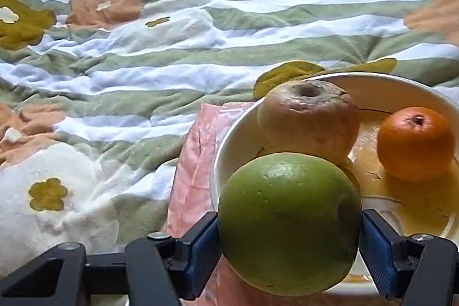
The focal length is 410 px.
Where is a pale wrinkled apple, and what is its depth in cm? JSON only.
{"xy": [309, 119], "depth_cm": 26.9}
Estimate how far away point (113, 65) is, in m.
0.85
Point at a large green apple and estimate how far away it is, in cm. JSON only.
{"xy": [290, 224], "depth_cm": 11.8}
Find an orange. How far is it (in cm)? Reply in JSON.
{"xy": [415, 144], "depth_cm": 26.9}
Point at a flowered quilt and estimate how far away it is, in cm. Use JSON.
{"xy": [190, 36], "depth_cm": 87.6}
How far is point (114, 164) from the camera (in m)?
0.63
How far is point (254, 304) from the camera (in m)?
0.24
